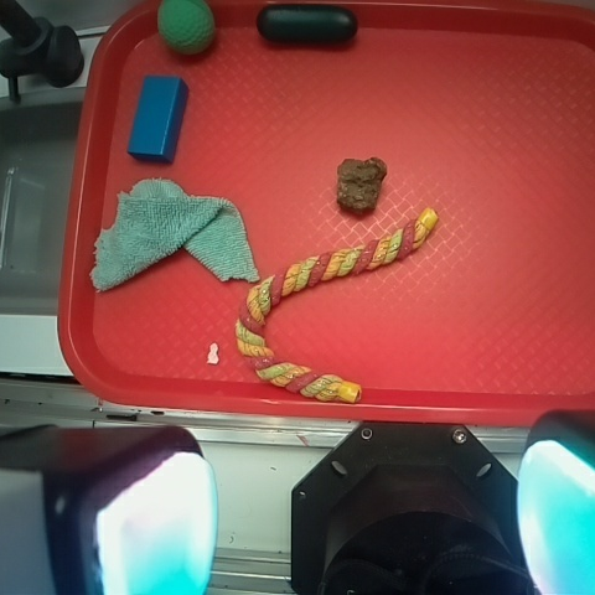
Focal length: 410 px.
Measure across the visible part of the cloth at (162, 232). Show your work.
True size ≈ 10.8 cm
Opposite edges: (99, 236), (244, 228)
Size in the image = √((244 - 99)² + (236 - 228)²) = 145 px
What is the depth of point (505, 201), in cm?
29.0
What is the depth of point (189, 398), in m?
0.27
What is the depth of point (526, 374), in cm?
28.0
